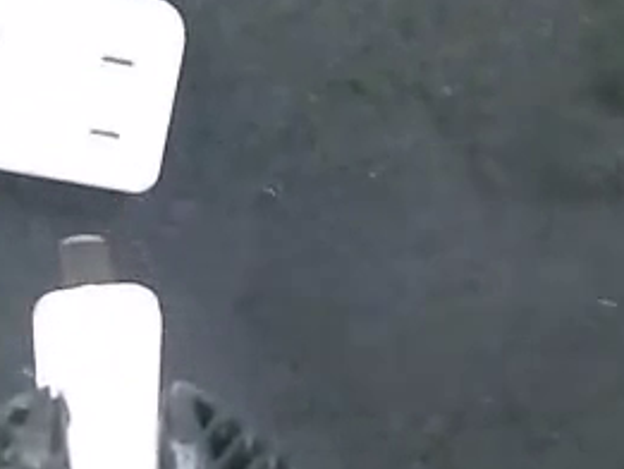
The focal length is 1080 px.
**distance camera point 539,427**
229 mm

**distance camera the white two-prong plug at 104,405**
127 mm

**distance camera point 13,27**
170 mm

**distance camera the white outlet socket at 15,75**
172 mm

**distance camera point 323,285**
210 mm

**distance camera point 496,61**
203 mm

